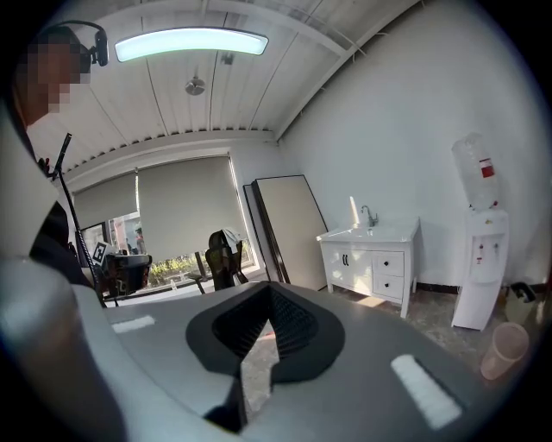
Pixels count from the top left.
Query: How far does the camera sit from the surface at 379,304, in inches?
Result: 40.5 inches
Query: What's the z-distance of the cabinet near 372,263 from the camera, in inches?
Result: 39.8 inches
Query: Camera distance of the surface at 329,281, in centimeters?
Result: 154.3 centimeters
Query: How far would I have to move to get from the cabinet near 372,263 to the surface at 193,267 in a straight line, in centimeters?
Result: 249.6 centimeters
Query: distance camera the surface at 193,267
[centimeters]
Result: 194.7 centimeters
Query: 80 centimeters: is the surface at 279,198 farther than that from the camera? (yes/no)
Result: Yes
